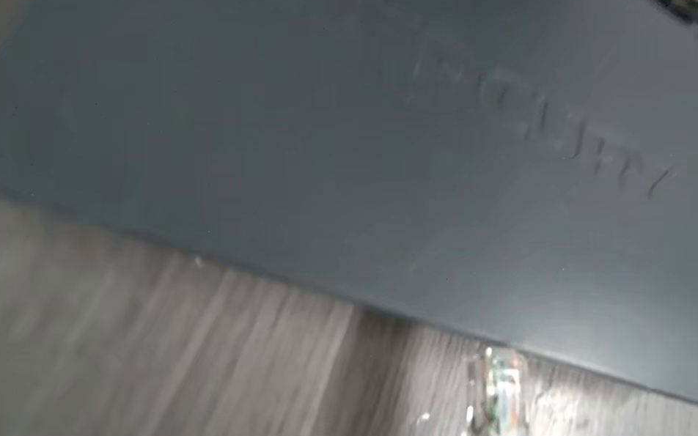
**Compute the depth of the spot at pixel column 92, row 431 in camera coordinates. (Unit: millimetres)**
100 mm

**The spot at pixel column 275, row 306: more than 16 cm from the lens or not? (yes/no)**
No

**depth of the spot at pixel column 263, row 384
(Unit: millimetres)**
107 mm

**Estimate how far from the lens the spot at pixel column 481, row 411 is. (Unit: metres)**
0.087 m

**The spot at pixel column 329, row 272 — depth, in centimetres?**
9.0 cm

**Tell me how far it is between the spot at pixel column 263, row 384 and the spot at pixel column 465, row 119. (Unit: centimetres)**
6.6 cm

